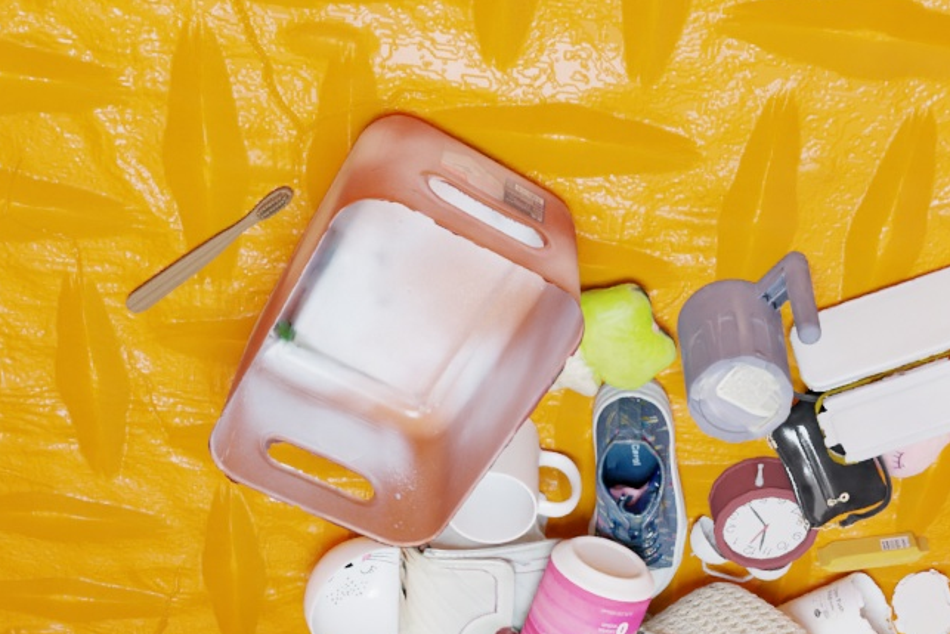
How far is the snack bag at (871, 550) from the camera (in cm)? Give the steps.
Edges: (816, 558), (927, 547)
Physical span ≈ 10.0 cm
Span in pixels = √((927 - 816)² + (558 - 547)²) = 112 px
Focal length ≈ 1360 px
Distance = focal length × physical span / span in pixels = 1360 × 10.0 / 112 = 121.4 cm
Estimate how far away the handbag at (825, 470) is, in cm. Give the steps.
Edges: (800, 394), (854, 523)
Physical span ≈ 11.4 cm
Span in pixels = √((854 - 800)² + (523 - 394)²) = 140 px
Distance = focal length × physical span / span in pixels = 1360 × 11.4 / 140 = 110.7 cm
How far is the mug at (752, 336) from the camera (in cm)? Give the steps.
Edges: (741, 279), (741, 442)
Physical span ≈ 12.3 cm
Span in pixels = 442 - 279 = 163 px
Distance = focal length × physical span / span in pixels = 1360 × 12.3 / 163 = 102.6 cm
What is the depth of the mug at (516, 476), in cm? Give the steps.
Edges: (534, 424), (446, 539)
Physical span ≈ 11.8 cm
Span in pixels = √((534 - 446)² + (539 - 424)²) = 145 px
Distance = focal length × physical span / span in pixels = 1360 × 11.8 / 145 = 110.7 cm
